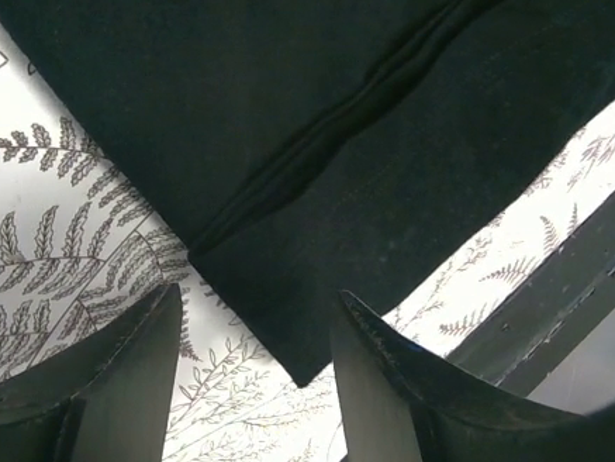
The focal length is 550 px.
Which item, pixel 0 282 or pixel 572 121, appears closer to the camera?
pixel 0 282

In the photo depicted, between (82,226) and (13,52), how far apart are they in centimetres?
4.4

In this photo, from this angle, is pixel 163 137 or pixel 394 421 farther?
pixel 163 137

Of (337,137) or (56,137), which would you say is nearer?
(56,137)

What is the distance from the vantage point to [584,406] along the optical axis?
491mm

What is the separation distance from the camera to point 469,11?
160 millimetres

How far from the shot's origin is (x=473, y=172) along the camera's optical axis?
0.185m

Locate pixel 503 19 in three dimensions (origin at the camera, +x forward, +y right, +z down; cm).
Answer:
(16.3, 5.6, -6.1)

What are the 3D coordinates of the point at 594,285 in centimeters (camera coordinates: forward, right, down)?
(36.4, 18.1, 3.4)

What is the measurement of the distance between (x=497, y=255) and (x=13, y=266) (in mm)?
213

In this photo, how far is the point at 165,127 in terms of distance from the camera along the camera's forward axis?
5.21 inches

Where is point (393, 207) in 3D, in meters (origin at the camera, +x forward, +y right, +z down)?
(0.172, 0.026, -0.007)

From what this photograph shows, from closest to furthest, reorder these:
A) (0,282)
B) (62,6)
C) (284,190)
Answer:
1. (62,6)
2. (0,282)
3. (284,190)

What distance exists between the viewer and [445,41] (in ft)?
0.523

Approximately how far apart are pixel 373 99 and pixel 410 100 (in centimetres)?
1.0

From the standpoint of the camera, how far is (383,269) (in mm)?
183

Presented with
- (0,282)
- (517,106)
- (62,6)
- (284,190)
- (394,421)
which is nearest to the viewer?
(394,421)

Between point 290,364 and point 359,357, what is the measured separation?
0.260ft

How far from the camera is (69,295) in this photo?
0.462ft

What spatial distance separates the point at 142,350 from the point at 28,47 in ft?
0.210

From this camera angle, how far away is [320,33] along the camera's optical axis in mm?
141

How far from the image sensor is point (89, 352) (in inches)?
3.66

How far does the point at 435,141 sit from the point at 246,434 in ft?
0.436
